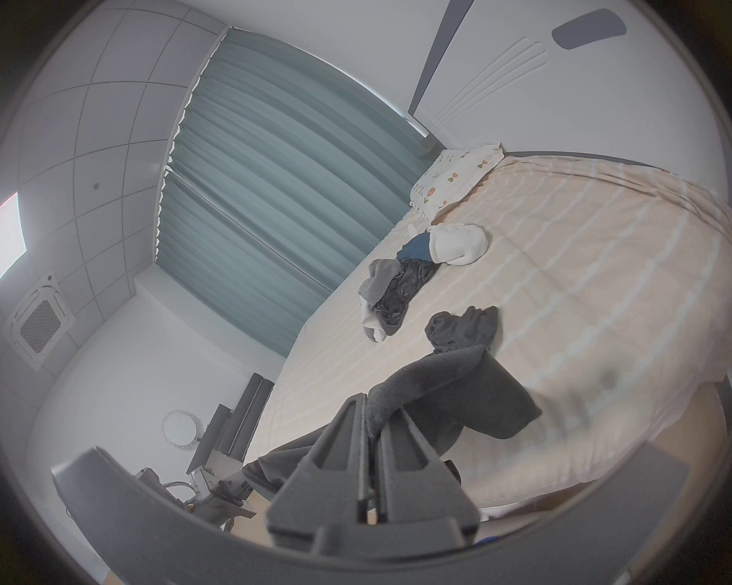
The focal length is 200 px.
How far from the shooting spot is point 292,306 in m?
2.37

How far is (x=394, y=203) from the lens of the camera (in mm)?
1609

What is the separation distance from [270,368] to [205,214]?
7.539 feet

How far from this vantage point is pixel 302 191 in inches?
63.11

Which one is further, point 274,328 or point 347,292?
point 274,328

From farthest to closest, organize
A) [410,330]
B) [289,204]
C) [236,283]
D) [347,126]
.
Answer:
[236,283] → [289,204] → [347,126] → [410,330]

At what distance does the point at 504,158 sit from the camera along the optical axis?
544 millimetres

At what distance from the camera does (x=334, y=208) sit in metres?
1.68

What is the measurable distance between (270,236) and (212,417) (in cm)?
252.9

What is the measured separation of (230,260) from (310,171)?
1437 mm

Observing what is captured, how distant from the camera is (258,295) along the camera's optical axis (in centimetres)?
233.2

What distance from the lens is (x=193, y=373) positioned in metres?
2.14

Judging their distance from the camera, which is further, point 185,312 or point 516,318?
point 185,312

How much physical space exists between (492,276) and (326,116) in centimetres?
172.2

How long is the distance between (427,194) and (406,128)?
3.251 feet

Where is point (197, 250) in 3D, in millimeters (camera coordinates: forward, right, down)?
(2031, -2152, -542)

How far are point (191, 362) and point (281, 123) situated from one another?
3.17m

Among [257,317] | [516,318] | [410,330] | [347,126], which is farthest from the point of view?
[257,317]

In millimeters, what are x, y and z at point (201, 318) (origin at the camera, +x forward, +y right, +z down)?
(2404, -2430, 388)

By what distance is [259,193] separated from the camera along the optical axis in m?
1.63

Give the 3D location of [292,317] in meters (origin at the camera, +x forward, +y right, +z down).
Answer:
(2.486, -0.955, 0.323)

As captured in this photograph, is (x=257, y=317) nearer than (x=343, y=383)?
No

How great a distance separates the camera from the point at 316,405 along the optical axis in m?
0.68
